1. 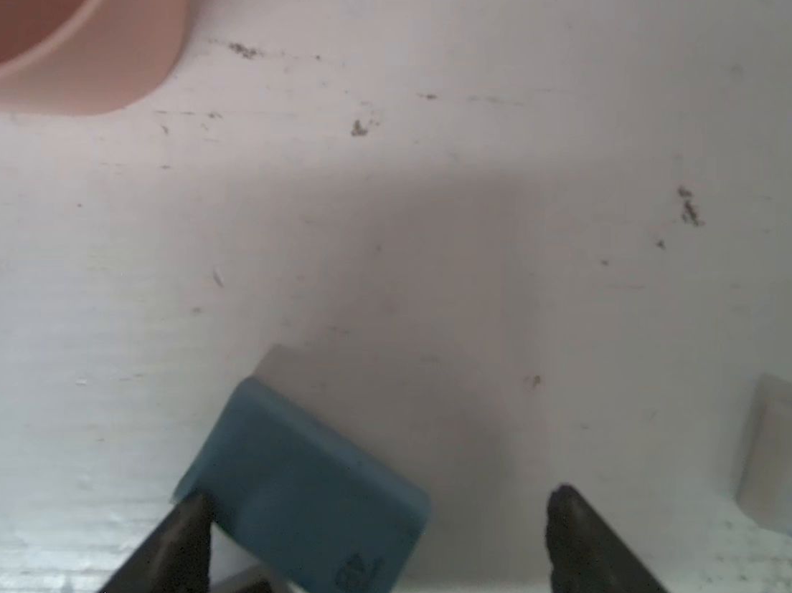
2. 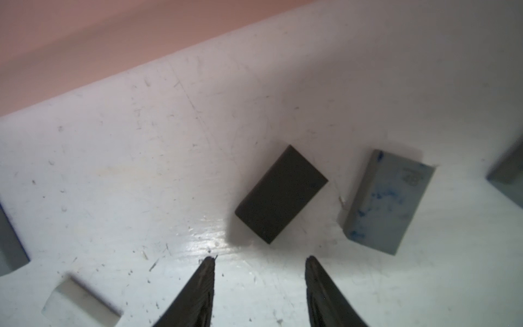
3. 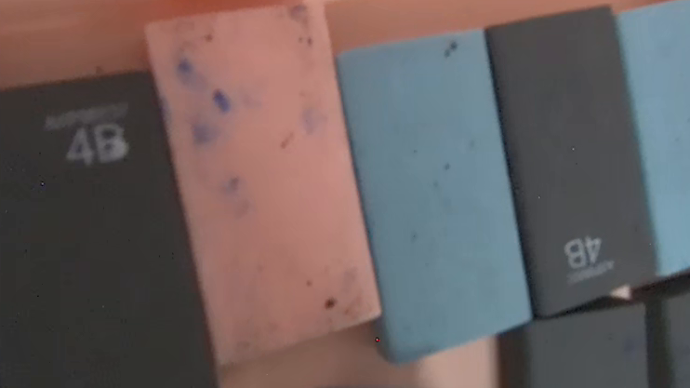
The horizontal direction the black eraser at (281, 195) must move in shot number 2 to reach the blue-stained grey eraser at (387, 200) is right.
